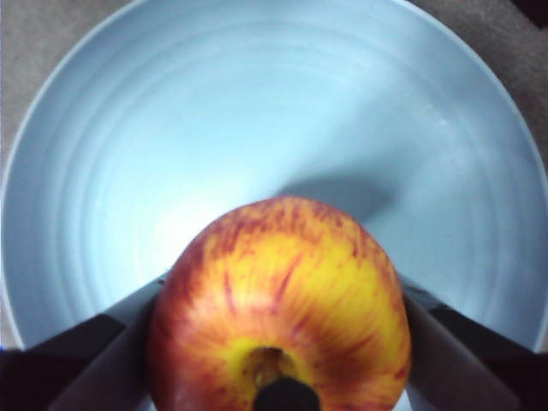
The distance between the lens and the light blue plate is 15.3cm.
